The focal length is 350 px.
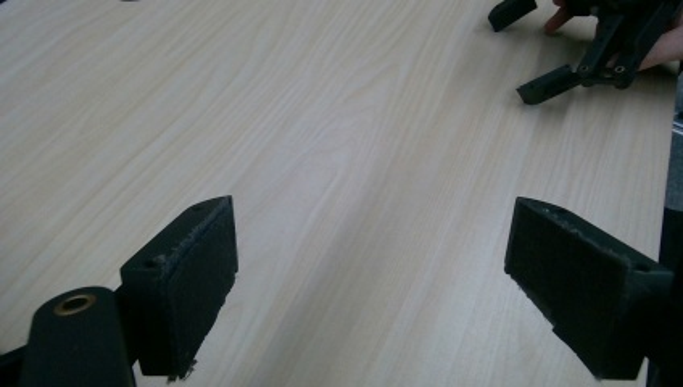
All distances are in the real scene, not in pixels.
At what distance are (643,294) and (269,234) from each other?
8.06 inches

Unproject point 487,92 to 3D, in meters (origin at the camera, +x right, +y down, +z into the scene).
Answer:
(0.129, -0.089, 0.308)

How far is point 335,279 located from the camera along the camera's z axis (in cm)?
22.8

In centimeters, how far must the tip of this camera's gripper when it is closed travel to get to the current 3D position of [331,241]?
12.9

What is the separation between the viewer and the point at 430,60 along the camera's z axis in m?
0.324

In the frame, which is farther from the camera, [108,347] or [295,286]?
[295,286]

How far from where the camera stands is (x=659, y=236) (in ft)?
0.824

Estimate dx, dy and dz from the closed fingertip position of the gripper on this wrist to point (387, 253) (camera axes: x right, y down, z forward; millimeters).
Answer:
(21, 33, 123)

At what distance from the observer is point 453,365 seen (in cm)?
20.7

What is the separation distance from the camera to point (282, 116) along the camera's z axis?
28.6 centimetres

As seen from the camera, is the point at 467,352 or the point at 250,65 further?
the point at 250,65

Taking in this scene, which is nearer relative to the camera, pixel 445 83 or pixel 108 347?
pixel 108 347

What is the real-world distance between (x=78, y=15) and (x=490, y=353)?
455 mm

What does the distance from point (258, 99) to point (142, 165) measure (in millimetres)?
104

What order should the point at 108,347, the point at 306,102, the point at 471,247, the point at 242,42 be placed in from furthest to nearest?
the point at 242,42 → the point at 306,102 → the point at 471,247 → the point at 108,347

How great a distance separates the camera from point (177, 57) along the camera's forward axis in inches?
12.36

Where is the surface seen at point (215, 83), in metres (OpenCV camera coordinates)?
(-0.109, -0.095, 0.300)

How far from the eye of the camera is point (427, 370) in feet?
0.674

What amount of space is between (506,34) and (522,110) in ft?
0.318

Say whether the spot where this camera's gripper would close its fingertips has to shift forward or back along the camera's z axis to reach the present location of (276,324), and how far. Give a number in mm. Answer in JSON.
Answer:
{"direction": "forward", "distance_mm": 100}

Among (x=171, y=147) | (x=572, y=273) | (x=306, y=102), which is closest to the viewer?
(x=572, y=273)

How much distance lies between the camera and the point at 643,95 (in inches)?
12.36

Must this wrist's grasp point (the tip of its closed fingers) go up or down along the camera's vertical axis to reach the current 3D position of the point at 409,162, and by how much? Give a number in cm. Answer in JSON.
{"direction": "up", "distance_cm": 3.2}

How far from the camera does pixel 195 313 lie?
7.3 centimetres

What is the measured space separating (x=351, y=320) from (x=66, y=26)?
1.221 feet

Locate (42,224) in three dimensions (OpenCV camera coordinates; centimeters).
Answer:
(-20.4, 2.1, 23.7)

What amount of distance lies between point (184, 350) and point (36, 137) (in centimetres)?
29.8
